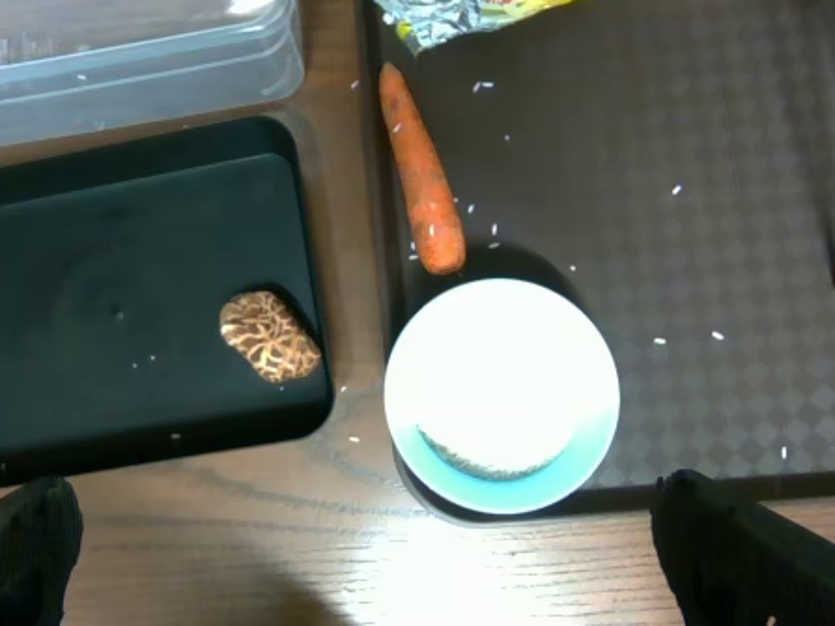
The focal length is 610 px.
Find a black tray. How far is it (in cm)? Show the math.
Position in the image: (56, 268)
Edges: (61, 158), (111, 466)
Apparent span = √((111 − 61)² + (466 − 158)²) = 312 px
Actual span ≈ 19.6 cm
Distance from the camera = focal length × actual span ÷ apparent span = 610 × 19.6 ÷ 312 = 38.3 cm
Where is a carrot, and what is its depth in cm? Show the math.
Position in the image: (434, 221)
Edges: (397, 69), (447, 272)
Apparent span = √((447 − 397)² + (272 − 69)²) = 209 px
Actual span ≈ 13.0 cm
Distance from the camera = focal length × actual span ÷ apparent span = 610 × 13.0 ÷ 209 = 37.9 cm
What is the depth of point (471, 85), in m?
0.379
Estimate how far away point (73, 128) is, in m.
0.384
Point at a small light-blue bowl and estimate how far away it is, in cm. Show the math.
Position in the image: (497, 316)
Edges: (385, 397), (619, 397)
Apparent span = 619 − 385 = 234 px
Actual span ≈ 12.1 cm
Distance from the camera = focal length × actual span ÷ apparent span = 610 × 12.1 ÷ 234 = 31.5 cm
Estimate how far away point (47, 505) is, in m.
0.087
